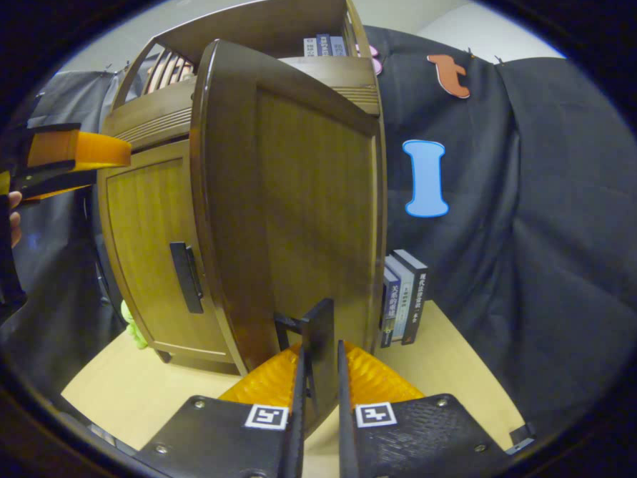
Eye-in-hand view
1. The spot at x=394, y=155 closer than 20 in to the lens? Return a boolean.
False
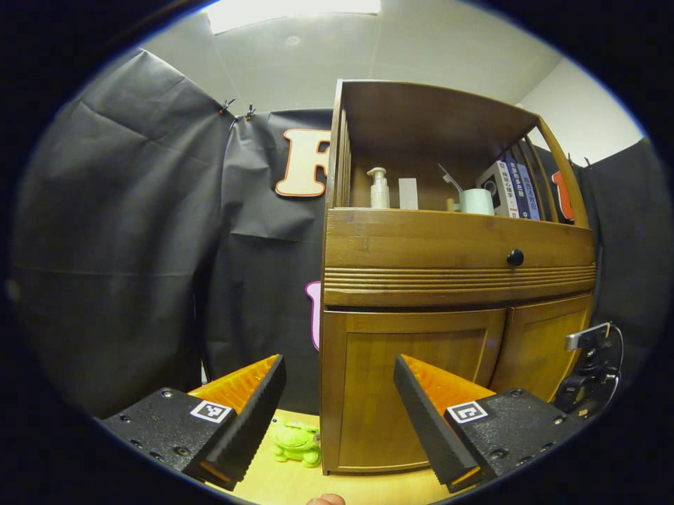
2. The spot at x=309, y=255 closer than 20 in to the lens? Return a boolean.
False
